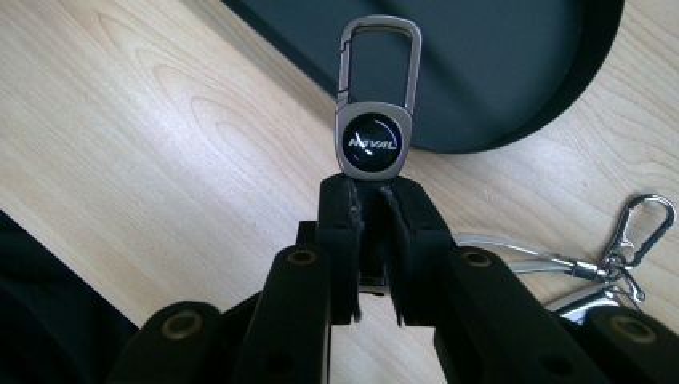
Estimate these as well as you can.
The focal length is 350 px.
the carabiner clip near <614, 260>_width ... 23 millimeters.
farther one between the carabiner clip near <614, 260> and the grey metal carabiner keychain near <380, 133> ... The carabiner clip.
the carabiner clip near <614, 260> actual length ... 52 millimeters.
